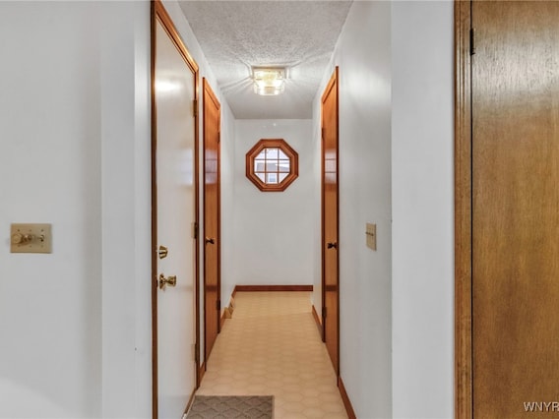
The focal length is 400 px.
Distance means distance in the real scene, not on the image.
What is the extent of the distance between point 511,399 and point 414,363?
0.37m

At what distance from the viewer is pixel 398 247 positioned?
1477 millimetres

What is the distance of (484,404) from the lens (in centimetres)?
148

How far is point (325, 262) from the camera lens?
10.7 ft

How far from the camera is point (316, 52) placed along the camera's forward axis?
284 cm

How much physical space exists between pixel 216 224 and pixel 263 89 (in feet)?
3.99

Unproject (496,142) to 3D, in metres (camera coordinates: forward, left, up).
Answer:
(1.46, -0.78, 0.24)

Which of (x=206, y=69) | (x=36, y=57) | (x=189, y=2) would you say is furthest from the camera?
(x=206, y=69)

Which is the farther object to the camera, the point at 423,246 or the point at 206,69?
the point at 206,69

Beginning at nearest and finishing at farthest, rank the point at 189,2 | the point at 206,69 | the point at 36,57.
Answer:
the point at 36,57
the point at 189,2
the point at 206,69

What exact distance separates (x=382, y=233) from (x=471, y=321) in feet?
1.44

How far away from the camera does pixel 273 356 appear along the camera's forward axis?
302 cm

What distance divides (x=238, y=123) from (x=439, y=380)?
427cm

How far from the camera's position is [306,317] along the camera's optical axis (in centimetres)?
408

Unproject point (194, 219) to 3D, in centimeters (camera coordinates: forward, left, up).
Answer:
(247, 53, -6)

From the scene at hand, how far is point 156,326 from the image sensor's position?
1.65 m

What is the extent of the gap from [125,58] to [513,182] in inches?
57.4

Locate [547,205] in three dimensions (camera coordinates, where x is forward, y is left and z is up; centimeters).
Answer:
(147, -96, 2)

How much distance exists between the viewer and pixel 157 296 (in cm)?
168

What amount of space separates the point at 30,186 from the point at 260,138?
3945 mm

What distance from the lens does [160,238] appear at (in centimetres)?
175

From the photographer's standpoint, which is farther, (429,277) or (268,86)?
(268,86)
